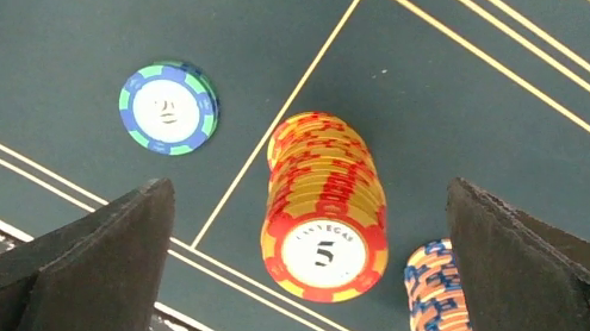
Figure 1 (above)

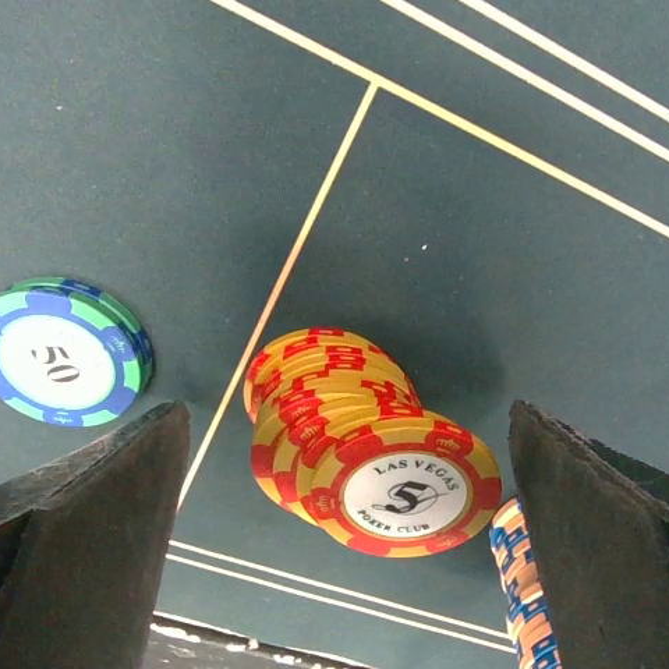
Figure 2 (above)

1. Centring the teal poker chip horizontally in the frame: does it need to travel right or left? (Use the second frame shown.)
right
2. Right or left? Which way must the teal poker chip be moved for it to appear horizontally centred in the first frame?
right
